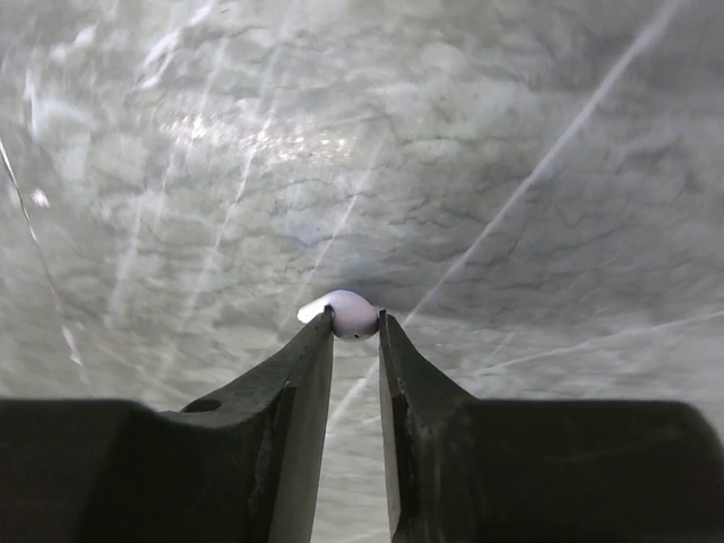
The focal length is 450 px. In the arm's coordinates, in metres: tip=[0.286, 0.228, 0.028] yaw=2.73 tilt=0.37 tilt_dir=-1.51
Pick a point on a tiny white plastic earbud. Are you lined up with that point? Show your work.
Tiny white plastic earbud: pixel (355, 321)
Where the gripper would land: (354, 324)
Error right in the image ≈ 0.001 m
Error up in the image ≈ 0.000 m
Image right, in the arm's axes = (cos(yaw), sin(yaw)) = (cos(2.73), sin(2.73)) = (-0.916, 0.400)
Image up, in the arm's axes = (-sin(yaw), cos(yaw)) = (-0.400, -0.916)
Move = error right × image right + error up × image up = 0.001 × (-0.916, 0.400) + 0.000 × (-0.400, -0.916) = (-0.001, 0.000) m
New position = tip + move = (0.286, 0.228) + (-0.001, 0.000) = (0.285, 0.228) m
Length of the move = √((-0.001)² + 0.000²) = 0.001 m
Lined up (within 0.02 m)? 0.001 < 0.02, so yes
